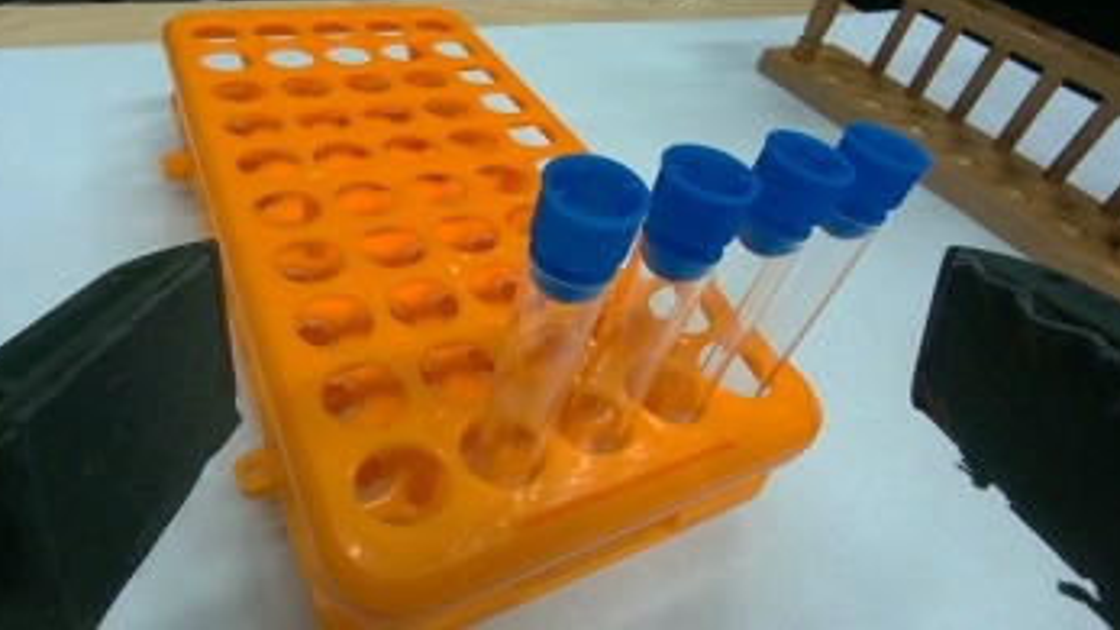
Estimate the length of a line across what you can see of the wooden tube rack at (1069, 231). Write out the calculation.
True size ≈ 9.2 cm
Edges: (959, 207), (1041, 25)
Size in the image = √((1041 − 959)² + (207 − 25)²) = 200 px
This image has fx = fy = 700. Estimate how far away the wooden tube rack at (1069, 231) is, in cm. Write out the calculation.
Depth = focal length × true size ÷ size in the image = 700 × 9.2 ÷ 200 = 32.2 cm
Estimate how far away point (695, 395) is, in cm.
15.9
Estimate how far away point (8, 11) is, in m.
0.391
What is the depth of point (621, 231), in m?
0.099
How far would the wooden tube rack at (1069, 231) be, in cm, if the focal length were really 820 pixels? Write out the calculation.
Depth = focal length × true size ÷ size in the image = 820 × 9.2 ÷ 200 = 37.7 cm
